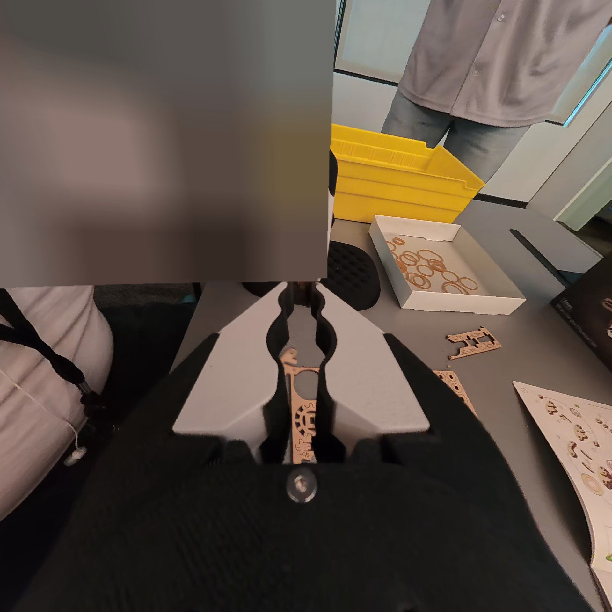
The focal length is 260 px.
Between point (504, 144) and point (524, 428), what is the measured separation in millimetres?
951

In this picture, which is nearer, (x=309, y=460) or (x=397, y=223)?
(x=309, y=460)

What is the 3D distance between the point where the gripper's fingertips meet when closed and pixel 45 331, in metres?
0.250

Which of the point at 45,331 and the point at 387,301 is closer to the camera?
the point at 45,331

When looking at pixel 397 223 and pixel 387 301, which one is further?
pixel 397 223

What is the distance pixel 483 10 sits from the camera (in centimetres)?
62.9

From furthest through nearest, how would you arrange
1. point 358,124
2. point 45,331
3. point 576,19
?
point 358,124
point 576,19
point 45,331

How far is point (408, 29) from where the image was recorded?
6.595 ft

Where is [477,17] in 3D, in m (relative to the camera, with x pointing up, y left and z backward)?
(0.720, -0.428, -0.640)

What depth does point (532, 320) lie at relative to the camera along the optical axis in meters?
0.366

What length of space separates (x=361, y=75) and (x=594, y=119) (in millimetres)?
2195

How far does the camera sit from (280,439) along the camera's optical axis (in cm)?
20.7

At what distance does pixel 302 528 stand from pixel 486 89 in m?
1.055

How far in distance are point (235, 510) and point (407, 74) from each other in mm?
1138

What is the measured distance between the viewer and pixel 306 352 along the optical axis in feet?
0.880

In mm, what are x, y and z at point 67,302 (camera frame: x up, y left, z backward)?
(3, 236, -254)

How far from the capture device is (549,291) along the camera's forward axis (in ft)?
1.398

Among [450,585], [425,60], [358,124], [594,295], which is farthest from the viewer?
[358,124]

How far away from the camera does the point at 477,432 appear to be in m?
0.063

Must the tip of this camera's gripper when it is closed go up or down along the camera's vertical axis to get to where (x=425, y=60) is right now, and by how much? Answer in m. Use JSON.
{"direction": "up", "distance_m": 0.707}

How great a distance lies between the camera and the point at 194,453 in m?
0.059

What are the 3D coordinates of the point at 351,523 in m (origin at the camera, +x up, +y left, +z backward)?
(-0.038, -0.008, -0.045)

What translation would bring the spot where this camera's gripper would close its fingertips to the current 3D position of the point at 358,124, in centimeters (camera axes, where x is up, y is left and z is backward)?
(166.9, -49.1, -222.7)

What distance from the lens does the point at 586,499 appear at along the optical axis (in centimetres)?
19.9

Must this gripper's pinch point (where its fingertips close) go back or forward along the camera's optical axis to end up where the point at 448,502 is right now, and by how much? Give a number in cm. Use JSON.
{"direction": "back", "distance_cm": 10.6}

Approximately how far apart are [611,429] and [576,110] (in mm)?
3507

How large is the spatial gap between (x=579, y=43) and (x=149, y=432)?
3.651 ft
